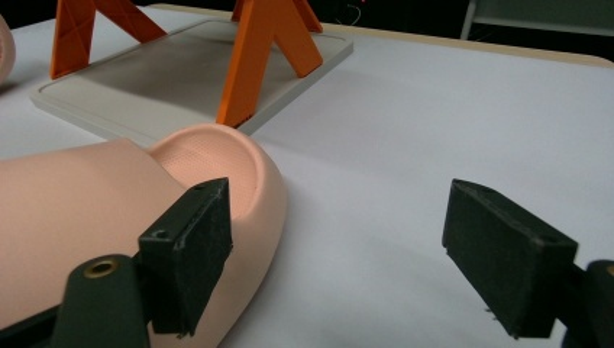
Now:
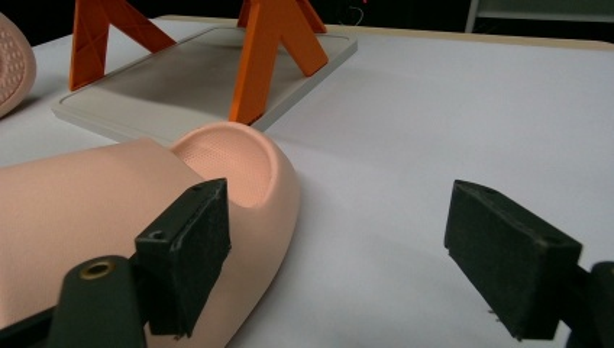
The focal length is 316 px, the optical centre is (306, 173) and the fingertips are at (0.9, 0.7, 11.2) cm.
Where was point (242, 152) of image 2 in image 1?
[228, 157]
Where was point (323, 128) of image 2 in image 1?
[314, 132]
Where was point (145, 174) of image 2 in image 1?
[119, 181]
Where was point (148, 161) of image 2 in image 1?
[124, 166]
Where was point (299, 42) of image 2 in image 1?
[293, 41]
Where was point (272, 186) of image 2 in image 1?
[258, 195]
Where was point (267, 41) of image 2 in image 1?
[260, 38]
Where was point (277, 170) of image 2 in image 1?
[263, 176]
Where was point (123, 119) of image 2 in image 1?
[106, 113]
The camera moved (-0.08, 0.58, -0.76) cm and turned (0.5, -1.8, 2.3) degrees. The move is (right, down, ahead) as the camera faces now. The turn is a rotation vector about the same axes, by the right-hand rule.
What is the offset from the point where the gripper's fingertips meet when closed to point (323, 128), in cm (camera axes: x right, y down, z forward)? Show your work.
Same point in image 1: (314, 132)
Lens distortion: small
Without the rotation = (314, 132) rotated by (-0.5, 1.8, -2.3) degrees = (322, 134)
Shift in y = 134 - 128 = 6 px, too small to triangulate
Depth by eye ≈ 25.1 cm
Right of the camera = (x - centre x) × depth / focal length = (323 - 306) × 25.1 / 316 = 1.4 cm
Down from the camera = (y - centre y) × depth / focal length = (128 - 173) × 25.1 / 316 = -3.6 cm
Offset = (right, down, depth) - fingertips = (1.4, -3.6, 25.1) - (0.9, 0.7, 11.2) = (0.5, -4.3, 13.9) cm
Between the fingers? no
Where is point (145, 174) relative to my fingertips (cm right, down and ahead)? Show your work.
Same point in image 1: (119, 181)
Lens distortion: small
Without the rotation = (119, 181) rotated by (-0.5, 1.8, -2.3) degrees = (133, 191)
Shift in y = 191 - 174 = 17 px
Pixels from centre = 191 - 173 = 18 px
Depth = (focal length × move down - pixels from centre × move ahead) / shift = (316 × 0.58 - 18 × (-0.76)) / 17 = (183.28 - (-13.68)) / 17 = 196.96 / 17 = 11.6 cm
Right of the camera = (x - centre x) × depth / focal length = (145 - 306) × 11.6 / 316 = -5.9 cm
Down from the camera = (y - centre y) × depth / focal length = (174 - 173) × 11.6 / 316 = 0.0 cm
Offset = (right, down, depth) - fingertips = (-5.9, 0.0, 11.6) - (0.9, 0.7, 11.2) = (-6.8, -0.7, 0.4) cm
Between the fingers? no
